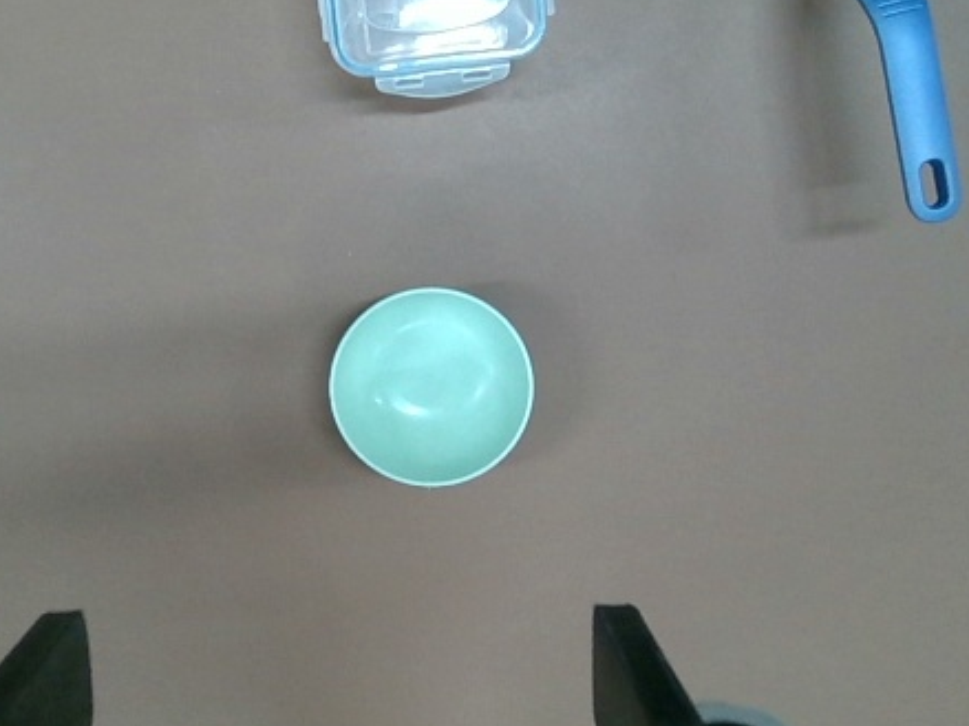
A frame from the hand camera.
The lateral correction needed for the green bowl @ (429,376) is to the right.
For the fingertips to be even with the green bowl, the arm must advance 17.5 inches.
